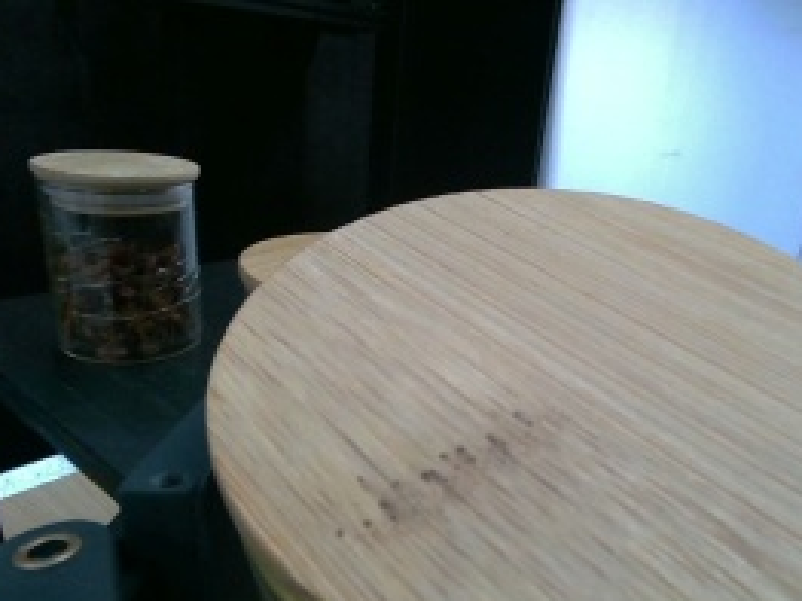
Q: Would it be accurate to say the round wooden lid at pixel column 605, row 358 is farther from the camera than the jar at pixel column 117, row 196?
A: no
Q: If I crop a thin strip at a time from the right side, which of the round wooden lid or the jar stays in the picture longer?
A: the jar
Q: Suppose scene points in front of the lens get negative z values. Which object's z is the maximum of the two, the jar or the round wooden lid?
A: the round wooden lid
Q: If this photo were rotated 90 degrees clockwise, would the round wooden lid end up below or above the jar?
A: below
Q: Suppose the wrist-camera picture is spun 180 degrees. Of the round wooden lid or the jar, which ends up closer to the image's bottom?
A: the jar
